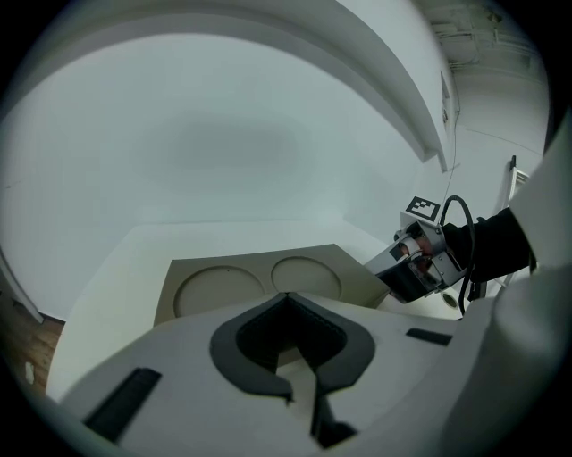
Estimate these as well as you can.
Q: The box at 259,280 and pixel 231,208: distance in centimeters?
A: 31.0 cm
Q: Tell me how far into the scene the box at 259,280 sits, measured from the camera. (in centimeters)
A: 13.3 cm
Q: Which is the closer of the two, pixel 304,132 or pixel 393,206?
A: Pixel 304,132
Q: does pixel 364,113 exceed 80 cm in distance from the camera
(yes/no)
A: No
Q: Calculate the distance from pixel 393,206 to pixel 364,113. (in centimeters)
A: 69.3 cm
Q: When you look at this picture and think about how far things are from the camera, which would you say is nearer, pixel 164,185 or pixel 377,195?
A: Pixel 164,185
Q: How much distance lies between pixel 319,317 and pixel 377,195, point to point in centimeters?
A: 82.4 cm
